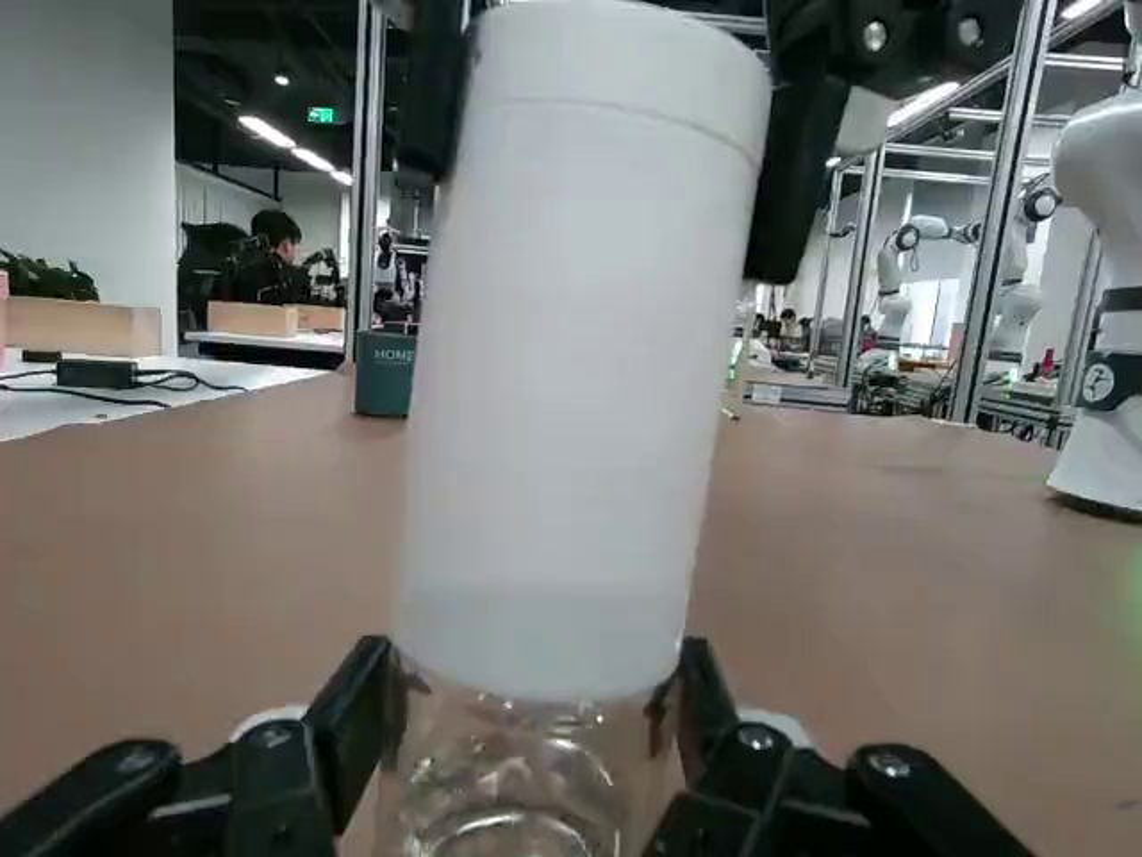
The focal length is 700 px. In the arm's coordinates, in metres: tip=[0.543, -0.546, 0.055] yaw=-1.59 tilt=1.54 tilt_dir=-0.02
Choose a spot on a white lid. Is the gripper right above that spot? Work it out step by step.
White lid: pixel (571, 340)
Spot straight below the gripper: below the picture
Offset right in the picture ~ 0.003 m
Offset up in the picture ~ -0.034 m (measured in the arm's xy plane; from this camera angle, the point appears above the landing spot)
Picture right, in the arm's axes = (cos(yaw), sin(yaw)) = (cos(-1.59), sin(-1.59)) = (-0.019, -1.000)
Picture up, in the arm's axes = (-sin(yaw), cos(yaw)) = (1.000, -0.019)
Move = offset right * picture right + offset up * picture up = 0.003 * (-0.019, -1.000) + (-0.034) * (1.000, -0.019) = (-0.034, -0.002) m
Target = tip + move = (0.543, -0.546) + (-0.034, -0.002) = (0.509, -0.548) m
Distance to move = sqrt((-0.034)**2 + (-0.002)**2) = 0.034 m
Lined up (within 0.02 m)? 0.034 >= 0.02, so no
